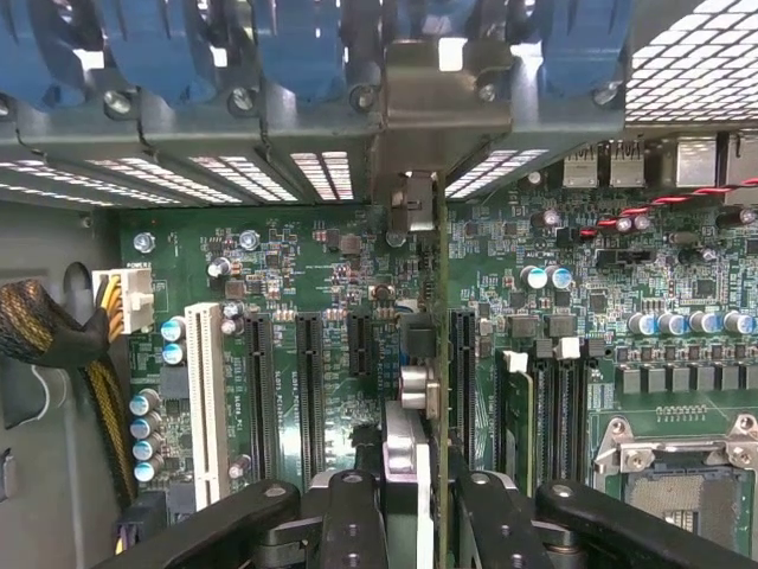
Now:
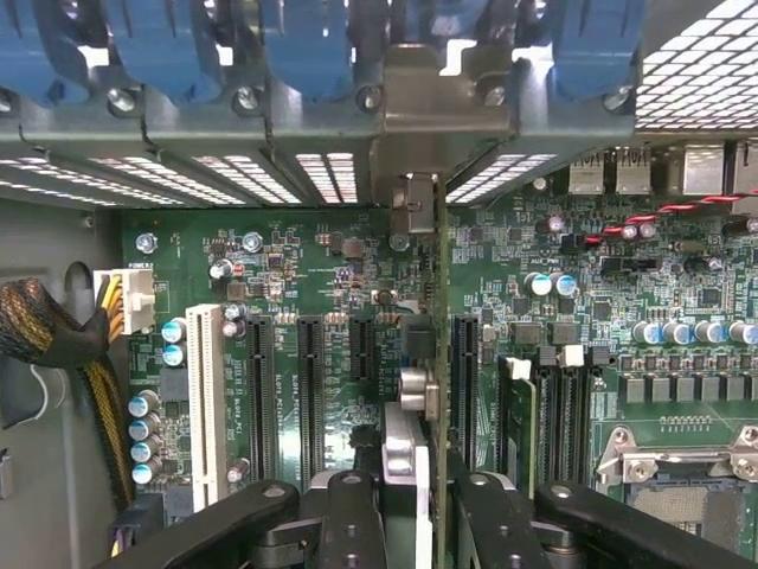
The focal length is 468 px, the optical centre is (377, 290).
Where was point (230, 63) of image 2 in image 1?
[224, 64]
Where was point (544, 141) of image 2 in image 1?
[535, 137]
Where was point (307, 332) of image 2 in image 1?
[305, 328]
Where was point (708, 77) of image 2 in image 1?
[698, 70]
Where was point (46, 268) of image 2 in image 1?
[45, 269]
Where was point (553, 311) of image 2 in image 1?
[550, 304]
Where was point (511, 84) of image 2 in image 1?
[503, 81]
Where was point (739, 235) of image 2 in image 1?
[733, 226]
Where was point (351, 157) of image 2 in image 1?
[345, 155]
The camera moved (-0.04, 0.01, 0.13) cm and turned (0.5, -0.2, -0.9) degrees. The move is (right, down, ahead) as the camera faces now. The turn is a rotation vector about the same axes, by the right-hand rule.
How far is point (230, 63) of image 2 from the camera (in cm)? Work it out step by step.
Same point in image 1: (224, 64)
Lens distortion: small
Without the rotation = (224, 64) rotated by (-0.5, 0.2, 0.9) degrees = (230, 67)
Parallax in y = 67 - 63 = 4 px, too small to triangulate
Estimated depth ~ 7.3 cm
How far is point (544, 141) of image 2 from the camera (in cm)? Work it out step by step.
Same point in image 1: (535, 137)
Lens distortion: small
Without the rotation = (535, 137) rotated by (-0.5, 0.2, 0.9) degrees = (539, 144)
Parallax in x = 539 - 544 = -5 px, too small to triangulate
Estimated depth ~ 8.2 cm
